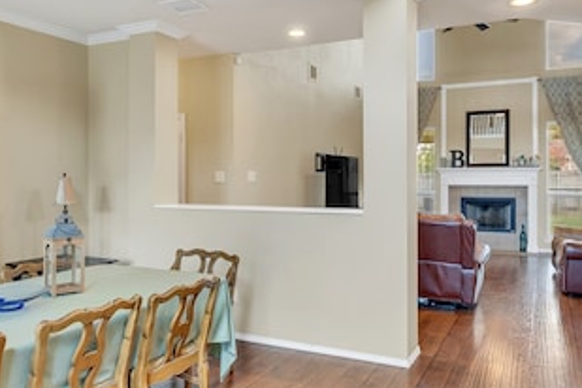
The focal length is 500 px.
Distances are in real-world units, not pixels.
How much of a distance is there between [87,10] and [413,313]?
11.6 ft

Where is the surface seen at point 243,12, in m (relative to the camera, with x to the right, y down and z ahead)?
(-0.39, -1.51, 4.14)

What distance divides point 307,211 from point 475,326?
201cm

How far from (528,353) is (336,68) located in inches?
221

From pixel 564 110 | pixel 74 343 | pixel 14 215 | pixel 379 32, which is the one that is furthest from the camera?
pixel 564 110

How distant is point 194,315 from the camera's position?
2.78 metres

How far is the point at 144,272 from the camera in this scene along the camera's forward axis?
3.25m

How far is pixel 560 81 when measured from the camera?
27.3 feet

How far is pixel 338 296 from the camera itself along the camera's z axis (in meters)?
3.80

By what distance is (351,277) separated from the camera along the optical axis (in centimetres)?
374

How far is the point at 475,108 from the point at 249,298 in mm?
6581

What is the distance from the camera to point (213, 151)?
5.74 meters

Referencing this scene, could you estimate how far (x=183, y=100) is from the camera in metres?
5.85

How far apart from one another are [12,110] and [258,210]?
2.27 metres

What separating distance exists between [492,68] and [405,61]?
6222mm

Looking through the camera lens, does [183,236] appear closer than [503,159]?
Yes

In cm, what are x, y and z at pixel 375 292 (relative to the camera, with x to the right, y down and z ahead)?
(62, 71, 364)

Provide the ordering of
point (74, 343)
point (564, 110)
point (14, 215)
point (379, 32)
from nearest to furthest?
point (74, 343) < point (379, 32) < point (14, 215) < point (564, 110)

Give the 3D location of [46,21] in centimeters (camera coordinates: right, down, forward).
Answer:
(-216, -153, 443)

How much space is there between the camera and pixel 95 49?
490 cm

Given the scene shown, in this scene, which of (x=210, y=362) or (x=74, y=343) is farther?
(x=210, y=362)

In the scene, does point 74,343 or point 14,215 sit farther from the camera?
point 14,215

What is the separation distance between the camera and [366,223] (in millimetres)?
3655
